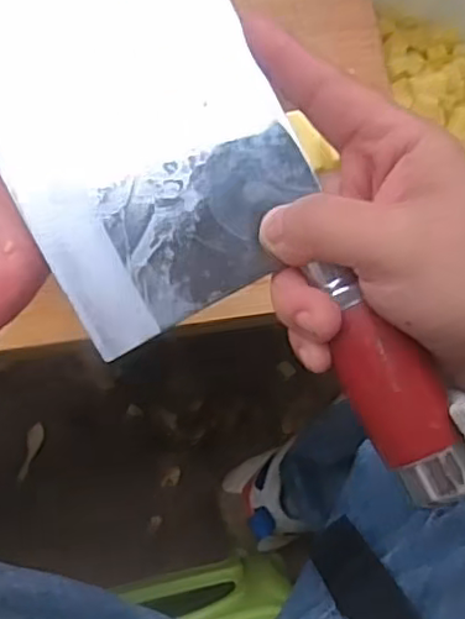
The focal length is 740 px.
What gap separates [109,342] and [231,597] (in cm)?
41.5

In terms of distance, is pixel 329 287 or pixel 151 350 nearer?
pixel 329 287

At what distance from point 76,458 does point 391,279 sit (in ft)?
1.87

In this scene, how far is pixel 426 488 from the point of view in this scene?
0.888 feet

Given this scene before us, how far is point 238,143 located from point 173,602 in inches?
18.17

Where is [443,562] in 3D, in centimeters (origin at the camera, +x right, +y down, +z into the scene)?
(10.4, 12.6, 36.3)

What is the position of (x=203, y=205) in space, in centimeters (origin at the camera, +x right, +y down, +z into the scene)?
(-1.2, -3.8, 28.2)

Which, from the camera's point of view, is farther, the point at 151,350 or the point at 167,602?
the point at 151,350

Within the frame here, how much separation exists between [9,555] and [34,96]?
0.55 metres

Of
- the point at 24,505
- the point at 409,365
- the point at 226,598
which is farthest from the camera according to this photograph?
the point at 24,505

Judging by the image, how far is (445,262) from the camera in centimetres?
24.1

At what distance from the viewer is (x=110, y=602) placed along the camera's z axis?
361 millimetres

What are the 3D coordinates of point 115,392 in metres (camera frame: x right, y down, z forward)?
(-0.125, 0.089, 0.768)

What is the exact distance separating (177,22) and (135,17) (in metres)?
0.02

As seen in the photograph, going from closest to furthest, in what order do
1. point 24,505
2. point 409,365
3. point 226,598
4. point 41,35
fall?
point 409,365 < point 41,35 < point 226,598 < point 24,505

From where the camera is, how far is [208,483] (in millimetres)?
771

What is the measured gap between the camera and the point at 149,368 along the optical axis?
0.78m

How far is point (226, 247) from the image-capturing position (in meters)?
0.28

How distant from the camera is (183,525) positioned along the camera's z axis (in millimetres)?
752

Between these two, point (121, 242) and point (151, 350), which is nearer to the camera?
point (121, 242)

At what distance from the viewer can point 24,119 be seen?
28.6 centimetres

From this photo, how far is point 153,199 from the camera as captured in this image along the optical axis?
282mm

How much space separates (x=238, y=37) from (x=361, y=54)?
222 millimetres
